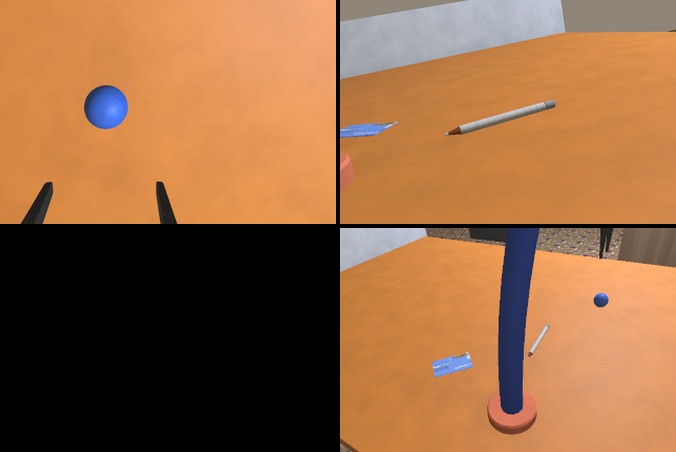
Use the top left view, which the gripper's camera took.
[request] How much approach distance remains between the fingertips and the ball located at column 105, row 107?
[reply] 0.105 m
